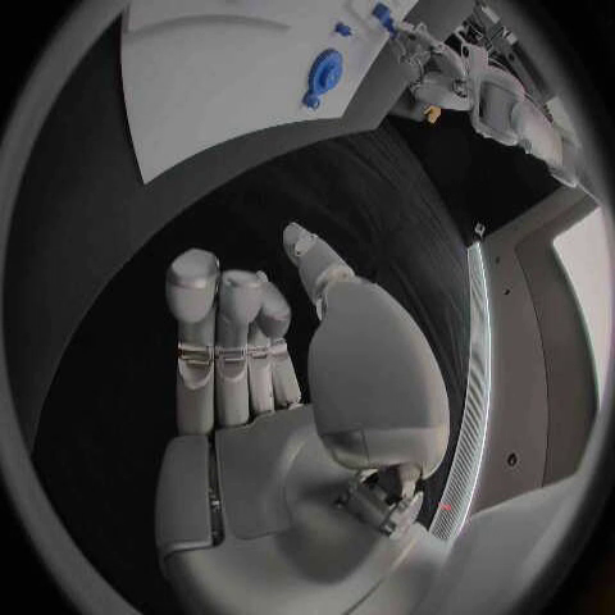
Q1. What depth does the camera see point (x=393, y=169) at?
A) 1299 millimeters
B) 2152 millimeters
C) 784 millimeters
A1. A

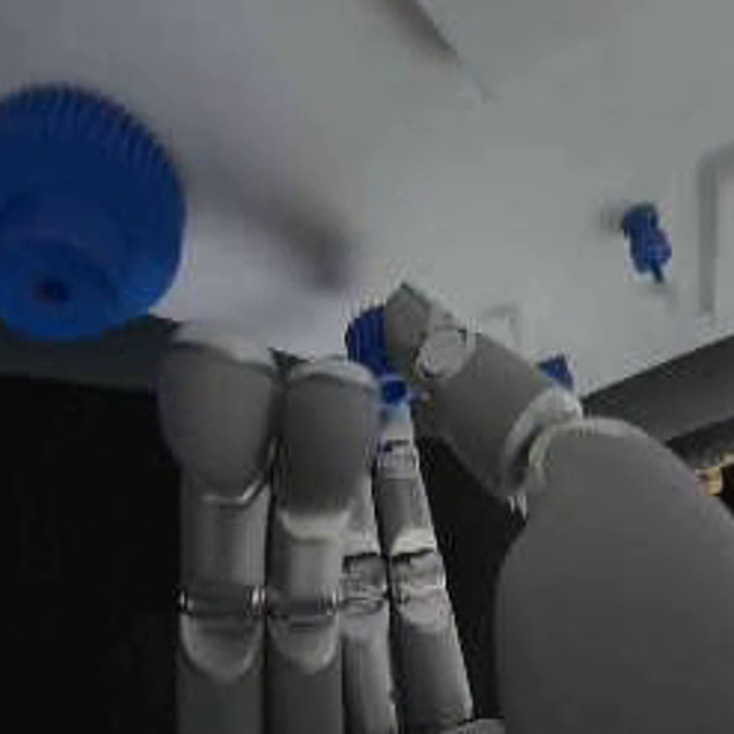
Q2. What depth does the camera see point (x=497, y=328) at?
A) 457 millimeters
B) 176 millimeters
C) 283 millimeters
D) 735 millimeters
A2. B

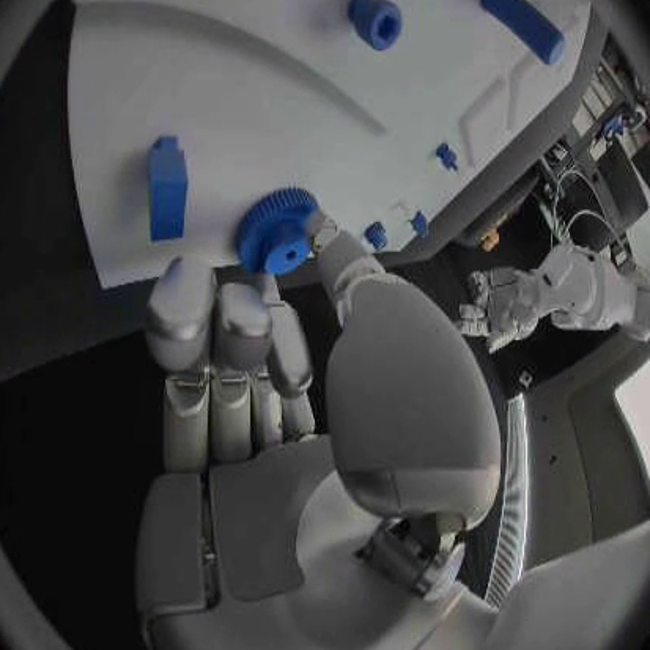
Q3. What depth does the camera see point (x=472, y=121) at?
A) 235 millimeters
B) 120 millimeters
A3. B

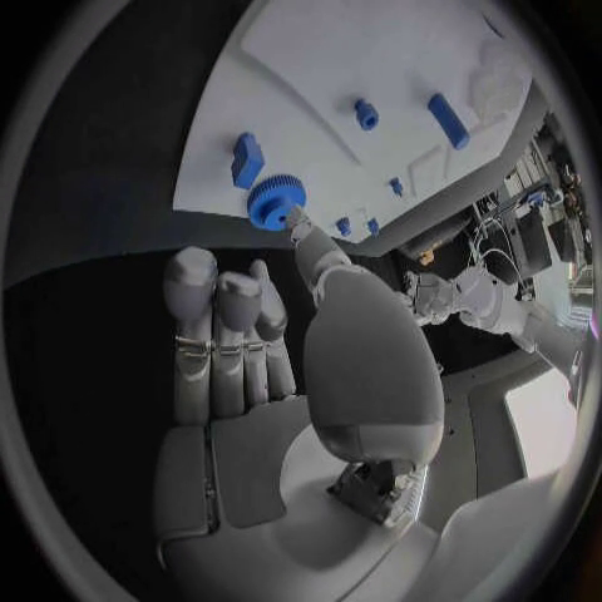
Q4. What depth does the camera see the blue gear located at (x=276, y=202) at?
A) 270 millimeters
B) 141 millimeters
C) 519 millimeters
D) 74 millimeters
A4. B

